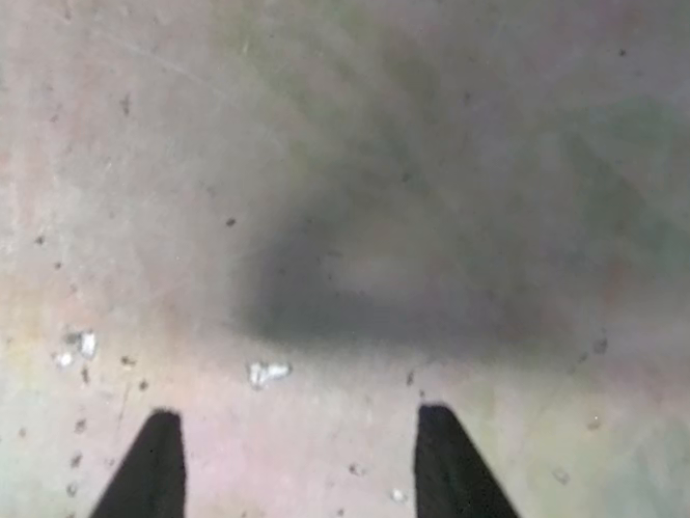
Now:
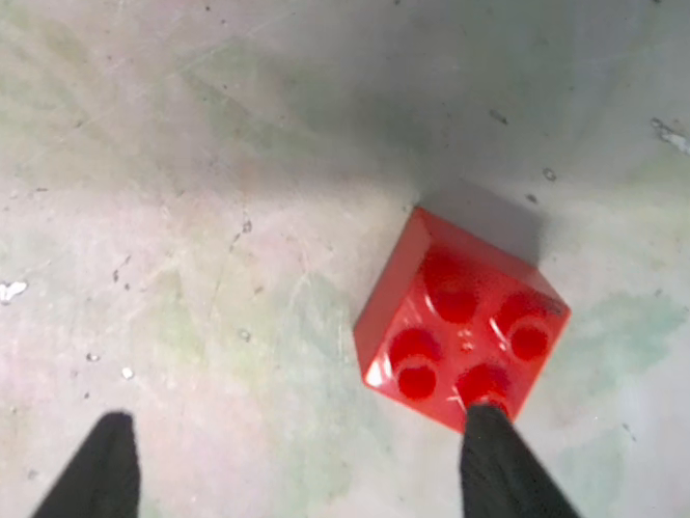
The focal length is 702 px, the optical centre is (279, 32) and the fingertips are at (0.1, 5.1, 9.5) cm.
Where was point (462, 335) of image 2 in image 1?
out of view
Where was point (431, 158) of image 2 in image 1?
out of view
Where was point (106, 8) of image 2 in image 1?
[478, 27]
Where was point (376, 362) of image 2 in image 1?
out of view
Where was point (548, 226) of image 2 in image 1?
out of view
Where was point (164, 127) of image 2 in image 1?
[521, 201]
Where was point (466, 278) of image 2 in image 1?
out of view
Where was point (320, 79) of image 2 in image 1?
out of view
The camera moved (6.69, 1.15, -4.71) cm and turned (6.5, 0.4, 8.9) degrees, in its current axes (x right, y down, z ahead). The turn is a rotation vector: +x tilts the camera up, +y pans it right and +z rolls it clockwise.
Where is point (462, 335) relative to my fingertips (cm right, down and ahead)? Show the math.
Match in image 1: out of view, so can't triangulate
Depth by eye ~ 13.9 cm
Right of the camera ~ 3.6 cm
Down from the camera ~ 5.6 cm
Offset = (right, down, depth) - fingertips = (3.6, 5.6, 13.9) - (0.1, 5.1, 9.5) = (3.5, 0.5, 4.4) cm
Between the fingers? no
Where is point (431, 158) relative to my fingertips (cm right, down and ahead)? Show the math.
Match in image 1: out of view, so can't triangulate
Depth by eye ~ 15.6 cm
Right of the camera ~ 3.4 cm
Down from the camera ~ 2.6 cm
Offset = (right, down, depth) - fingertips = (3.4, 2.6, 15.6) - (0.1, 5.1, 9.5) = (3.3, -2.5, 6.1) cm
Between the fingers? no
